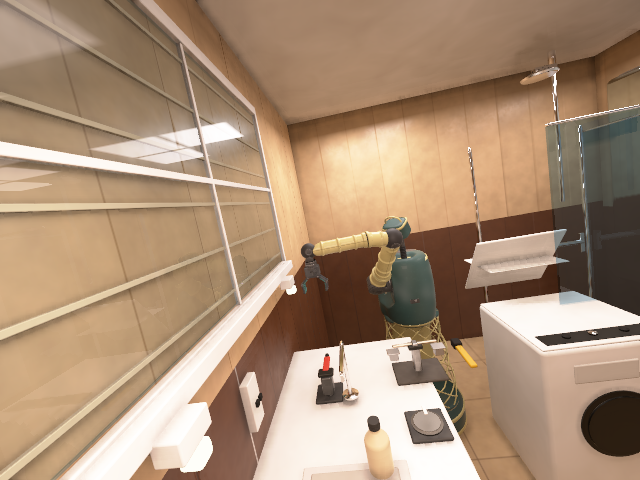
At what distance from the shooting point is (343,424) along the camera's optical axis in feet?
3.408

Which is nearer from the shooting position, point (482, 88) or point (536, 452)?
point (536, 452)

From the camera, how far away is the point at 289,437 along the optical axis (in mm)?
1026

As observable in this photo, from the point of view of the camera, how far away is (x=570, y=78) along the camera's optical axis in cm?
260.6

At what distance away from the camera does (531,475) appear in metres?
1.576

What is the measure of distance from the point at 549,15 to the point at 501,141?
117.1cm

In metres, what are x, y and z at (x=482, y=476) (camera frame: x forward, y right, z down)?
(1.619, 0.967, 1.407)

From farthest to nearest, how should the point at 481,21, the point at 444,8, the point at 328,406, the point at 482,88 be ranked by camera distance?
the point at 482,88
the point at 481,21
the point at 444,8
the point at 328,406

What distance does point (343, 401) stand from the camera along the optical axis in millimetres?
1158

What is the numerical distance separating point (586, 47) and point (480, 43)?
126.1 cm

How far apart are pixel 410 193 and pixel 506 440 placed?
2.133m

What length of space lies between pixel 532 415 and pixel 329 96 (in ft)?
8.428

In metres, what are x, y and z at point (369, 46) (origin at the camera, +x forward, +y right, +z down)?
(1.675, 0.305, -1.191)

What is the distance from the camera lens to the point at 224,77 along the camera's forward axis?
1.217 meters

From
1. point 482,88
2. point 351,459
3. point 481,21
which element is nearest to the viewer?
point 351,459

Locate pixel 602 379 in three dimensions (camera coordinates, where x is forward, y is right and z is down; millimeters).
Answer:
(1269, 1318, 651)

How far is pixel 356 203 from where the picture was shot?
2.938 meters

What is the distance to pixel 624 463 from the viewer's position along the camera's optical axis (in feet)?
4.337

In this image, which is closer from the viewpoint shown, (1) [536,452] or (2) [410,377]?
(2) [410,377]

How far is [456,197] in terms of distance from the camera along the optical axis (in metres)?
2.844

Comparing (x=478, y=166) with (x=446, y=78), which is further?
(x=478, y=166)

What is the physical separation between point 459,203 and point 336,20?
214.3 cm

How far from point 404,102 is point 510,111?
1.036m
